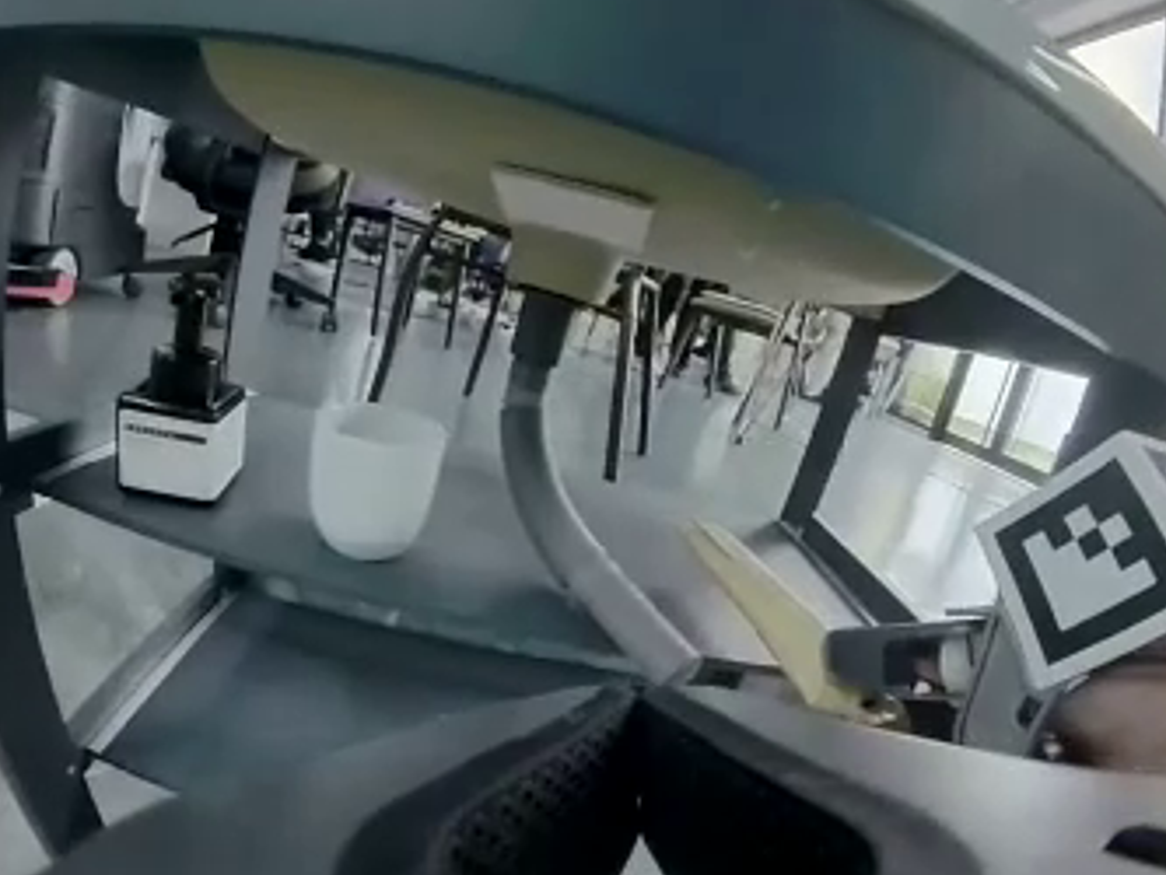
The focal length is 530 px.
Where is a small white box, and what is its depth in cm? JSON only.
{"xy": [176, 439], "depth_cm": 26.4}
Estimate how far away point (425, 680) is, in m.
0.54
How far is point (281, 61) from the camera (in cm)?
19.4
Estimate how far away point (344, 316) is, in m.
1.75
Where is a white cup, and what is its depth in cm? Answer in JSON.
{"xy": [379, 474], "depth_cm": 28.4}
